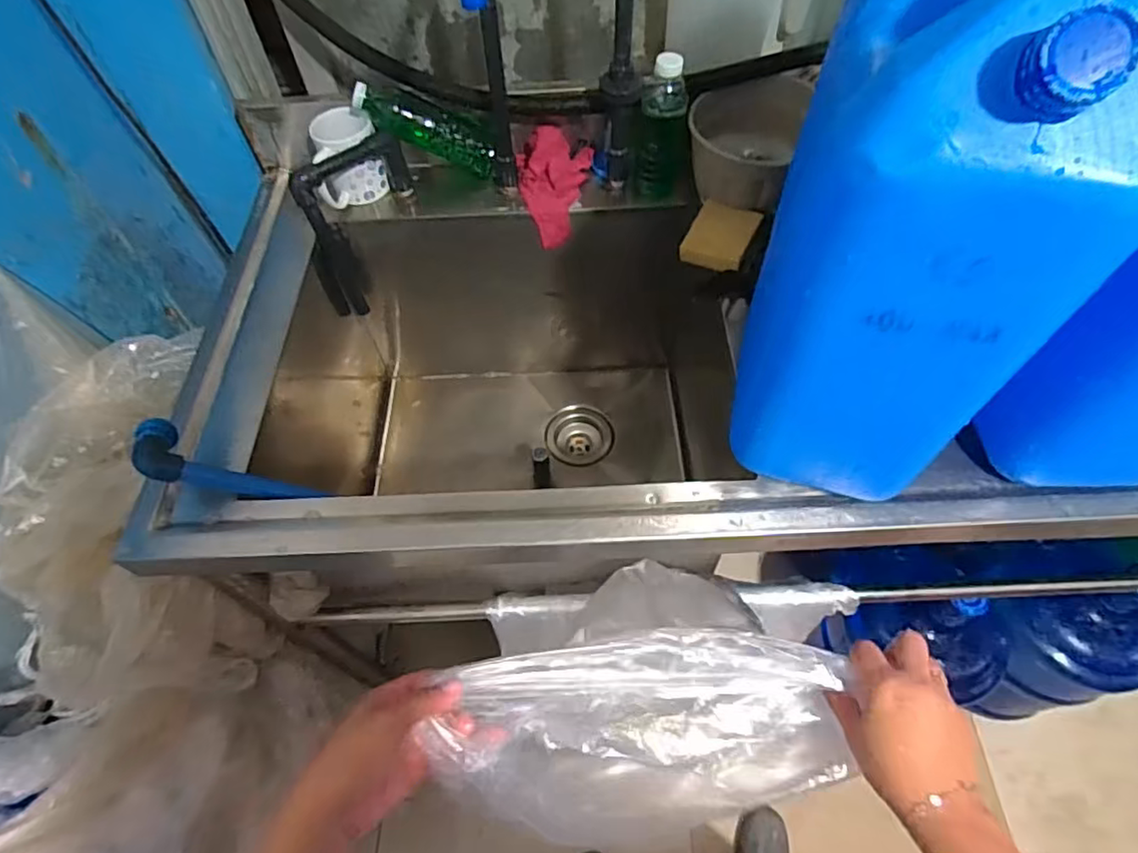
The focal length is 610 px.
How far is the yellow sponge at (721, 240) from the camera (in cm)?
76.4
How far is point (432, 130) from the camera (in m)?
0.786
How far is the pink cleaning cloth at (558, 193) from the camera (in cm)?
85.2
